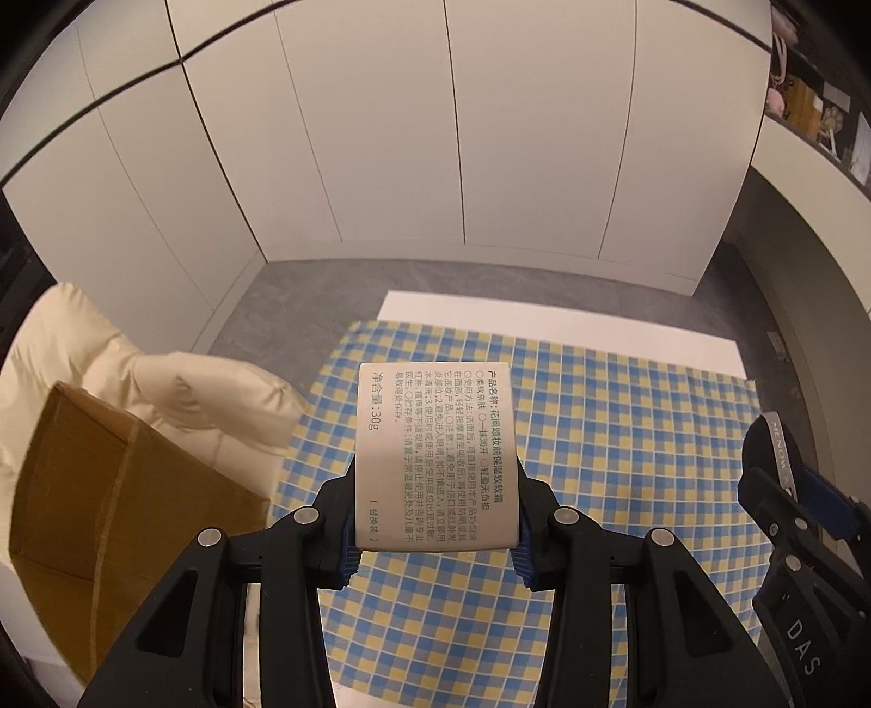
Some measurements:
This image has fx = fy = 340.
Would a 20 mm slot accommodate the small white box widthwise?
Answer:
No
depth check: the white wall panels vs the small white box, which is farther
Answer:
white wall panels
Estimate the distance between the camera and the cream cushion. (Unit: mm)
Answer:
351
